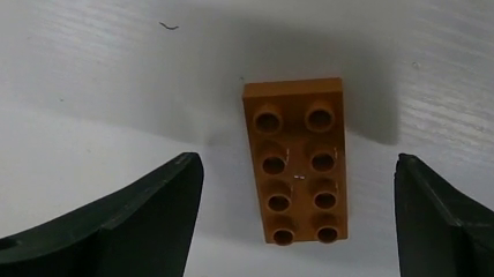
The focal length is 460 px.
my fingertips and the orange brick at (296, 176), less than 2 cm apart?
yes

